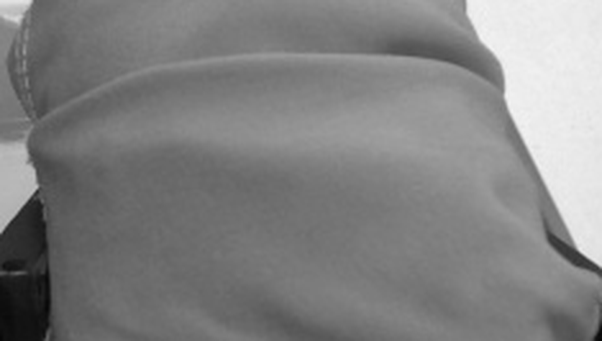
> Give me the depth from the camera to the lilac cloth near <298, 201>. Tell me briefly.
Depth: 6.6 centimetres.
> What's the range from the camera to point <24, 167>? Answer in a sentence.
Point <24, 167> sits about 20.7 centimetres away.
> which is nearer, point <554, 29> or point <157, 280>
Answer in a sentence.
It's point <157, 280>.
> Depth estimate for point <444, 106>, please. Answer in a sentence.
The camera is 7.7 centimetres from point <444, 106>.
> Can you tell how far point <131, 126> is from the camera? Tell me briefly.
Approximately 6.9 centimetres.
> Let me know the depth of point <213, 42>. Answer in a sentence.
It's about 7.5 centimetres away.
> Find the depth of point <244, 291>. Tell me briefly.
Estimated at 6.4 centimetres.
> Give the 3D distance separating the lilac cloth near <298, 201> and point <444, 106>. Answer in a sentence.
They're about 2.5 centimetres apart.
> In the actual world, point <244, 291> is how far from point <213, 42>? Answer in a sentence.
It's about 3.4 centimetres.
